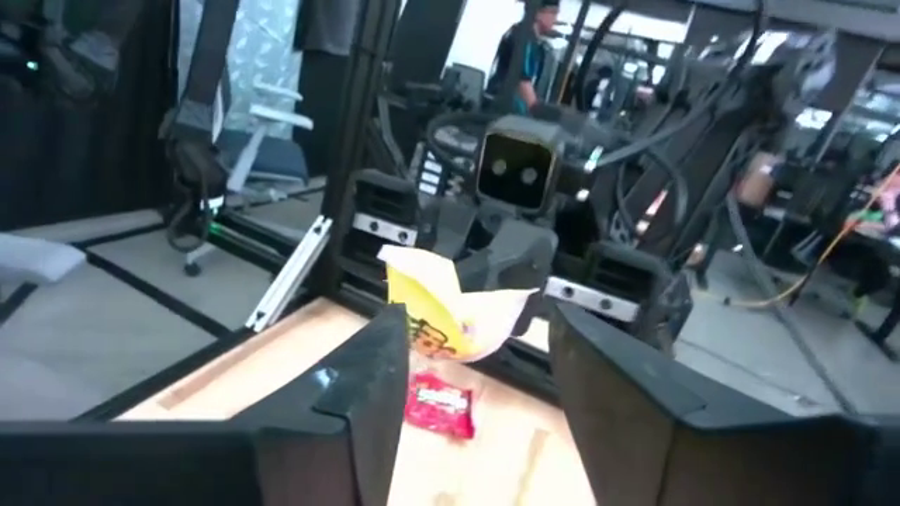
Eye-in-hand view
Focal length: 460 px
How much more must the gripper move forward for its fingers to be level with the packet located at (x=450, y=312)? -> 5.5 centimetres forward.
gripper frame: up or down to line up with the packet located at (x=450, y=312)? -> Down.
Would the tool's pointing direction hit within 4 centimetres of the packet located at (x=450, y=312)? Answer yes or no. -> yes
